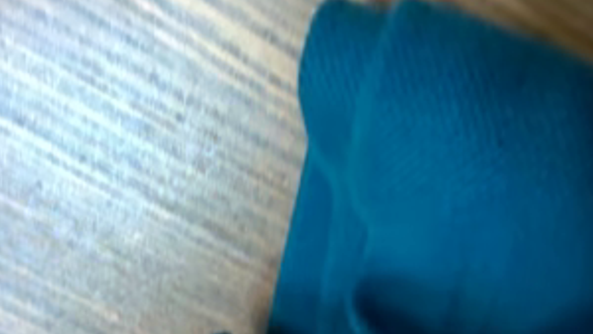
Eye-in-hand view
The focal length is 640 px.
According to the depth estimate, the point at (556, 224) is 8.8 cm from the camera.
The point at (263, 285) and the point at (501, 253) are 5.0 cm apart.
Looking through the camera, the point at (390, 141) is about 9.2 cm away.
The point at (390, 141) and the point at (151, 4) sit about 4.6 cm from each other.
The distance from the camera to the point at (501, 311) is 9.9 cm.
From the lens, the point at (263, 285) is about 12.7 cm away.
